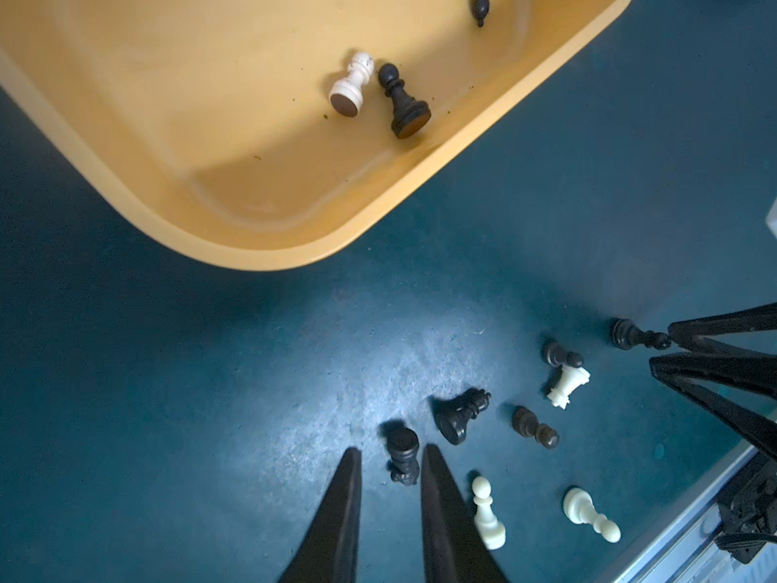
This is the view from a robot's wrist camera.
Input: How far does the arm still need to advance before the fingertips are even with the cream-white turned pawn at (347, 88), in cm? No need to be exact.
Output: Around 11 cm
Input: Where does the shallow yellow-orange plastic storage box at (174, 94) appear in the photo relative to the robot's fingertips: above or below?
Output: Above
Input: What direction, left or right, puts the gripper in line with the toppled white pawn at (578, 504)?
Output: Right
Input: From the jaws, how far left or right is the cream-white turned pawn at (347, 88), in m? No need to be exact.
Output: Left: 0.02 m
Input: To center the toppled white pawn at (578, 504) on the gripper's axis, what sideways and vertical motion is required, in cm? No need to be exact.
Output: Right: 13 cm and down: 14 cm
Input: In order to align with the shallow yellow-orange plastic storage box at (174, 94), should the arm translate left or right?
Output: Left
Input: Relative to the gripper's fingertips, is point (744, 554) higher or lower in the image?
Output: Lower
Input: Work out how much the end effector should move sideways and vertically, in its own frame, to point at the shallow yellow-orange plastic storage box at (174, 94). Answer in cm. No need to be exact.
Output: Left: 9 cm and up: 9 cm
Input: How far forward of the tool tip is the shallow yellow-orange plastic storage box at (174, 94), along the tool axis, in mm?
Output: Around 98 mm
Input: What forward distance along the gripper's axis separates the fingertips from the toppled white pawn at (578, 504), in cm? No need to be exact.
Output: Around 7 cm
